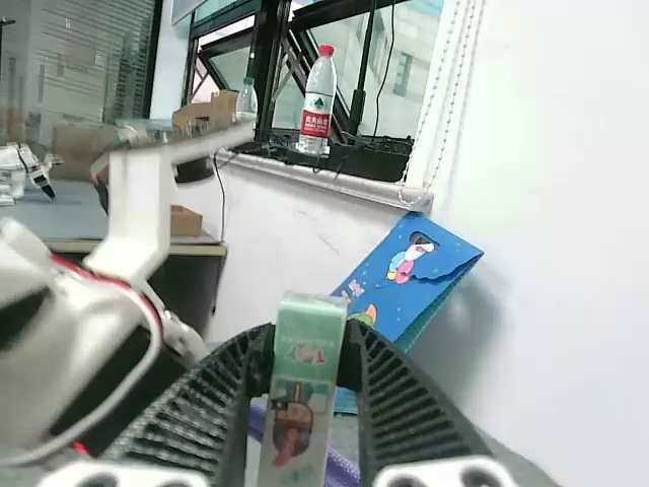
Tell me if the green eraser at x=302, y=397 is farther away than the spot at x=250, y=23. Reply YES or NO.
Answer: NO
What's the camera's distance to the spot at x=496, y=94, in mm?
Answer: about 598 millimeters
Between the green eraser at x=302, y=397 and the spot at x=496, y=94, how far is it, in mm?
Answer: about 575 millimeters
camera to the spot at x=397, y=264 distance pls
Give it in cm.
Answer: about 62.8 centimeters
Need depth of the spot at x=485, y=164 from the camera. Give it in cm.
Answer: about 60.4 centimeters
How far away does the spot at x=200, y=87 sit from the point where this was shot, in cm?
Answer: about 241.7 centimeters
